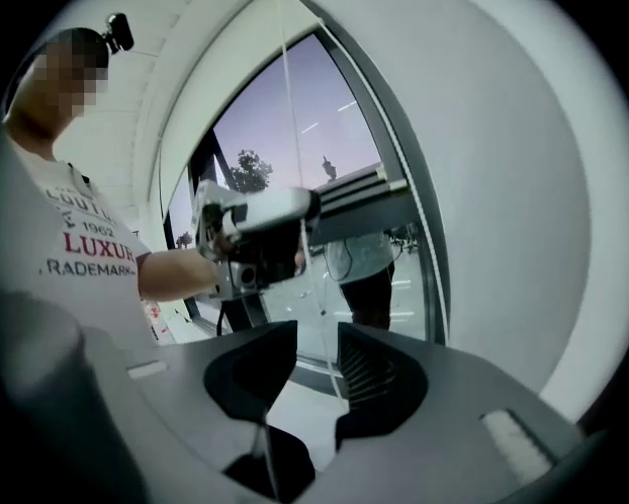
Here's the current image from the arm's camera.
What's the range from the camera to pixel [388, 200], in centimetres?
28.1cm
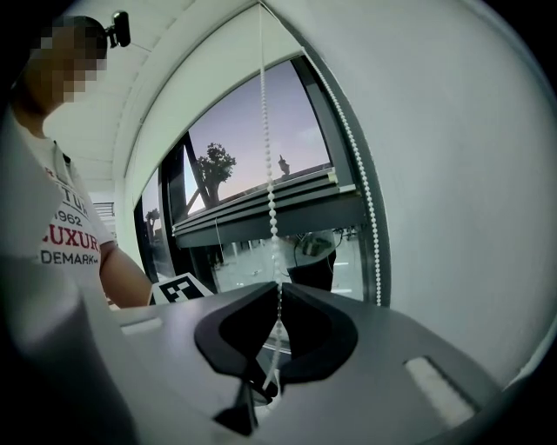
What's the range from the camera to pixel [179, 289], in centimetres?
13.6cm
